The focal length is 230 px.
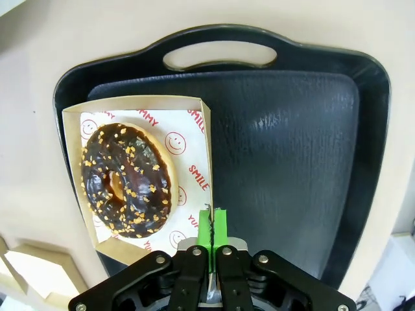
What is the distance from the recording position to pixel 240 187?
21.5 centimetres

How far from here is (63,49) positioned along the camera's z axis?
0.584ft

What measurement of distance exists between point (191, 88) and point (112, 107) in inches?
2.56

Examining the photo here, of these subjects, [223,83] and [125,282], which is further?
[223,83]

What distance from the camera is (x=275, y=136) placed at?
19.5 centimetres

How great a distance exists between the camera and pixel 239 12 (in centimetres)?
16.3

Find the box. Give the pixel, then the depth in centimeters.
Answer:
(192, 165), 16.7 centimeters

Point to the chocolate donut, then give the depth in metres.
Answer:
(126,179), 0.168 metres

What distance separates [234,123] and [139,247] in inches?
5.58

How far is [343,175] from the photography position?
206 millimetres

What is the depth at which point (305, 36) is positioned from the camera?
0.17 m

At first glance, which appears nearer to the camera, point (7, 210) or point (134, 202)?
point (134, 202)

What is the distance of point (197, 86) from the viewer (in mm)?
183

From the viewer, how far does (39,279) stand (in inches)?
11.81

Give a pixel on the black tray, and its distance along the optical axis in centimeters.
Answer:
[291, 129], 19.2 centimeters

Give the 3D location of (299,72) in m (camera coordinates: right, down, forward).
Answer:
(0.075, -0.073, 0.174)

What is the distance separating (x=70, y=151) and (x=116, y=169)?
52mm

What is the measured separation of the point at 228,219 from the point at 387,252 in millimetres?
1796

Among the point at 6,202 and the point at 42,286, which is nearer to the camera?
the point at 6,202

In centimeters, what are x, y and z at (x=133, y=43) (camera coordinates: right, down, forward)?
(-6.4, -10.0, 17.7)
